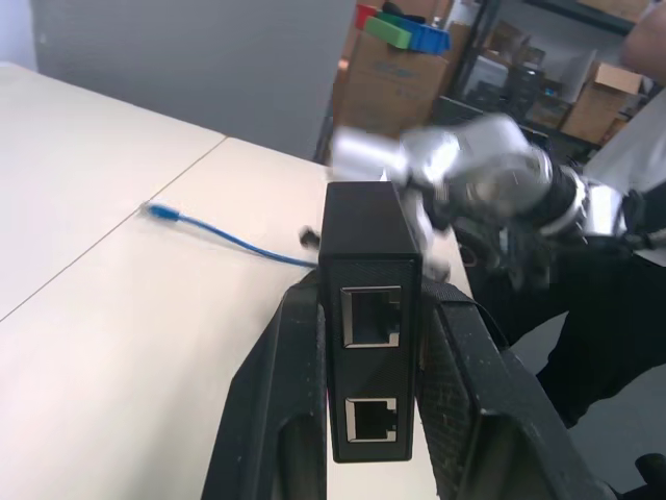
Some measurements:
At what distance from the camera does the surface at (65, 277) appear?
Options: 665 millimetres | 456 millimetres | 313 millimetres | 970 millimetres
313 millimetres
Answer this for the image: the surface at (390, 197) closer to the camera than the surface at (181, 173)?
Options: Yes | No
Yes
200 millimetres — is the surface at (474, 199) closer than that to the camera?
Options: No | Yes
No
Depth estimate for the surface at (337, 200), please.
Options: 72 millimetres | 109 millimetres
109 millimetres
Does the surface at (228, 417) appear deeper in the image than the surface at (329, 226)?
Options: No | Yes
No
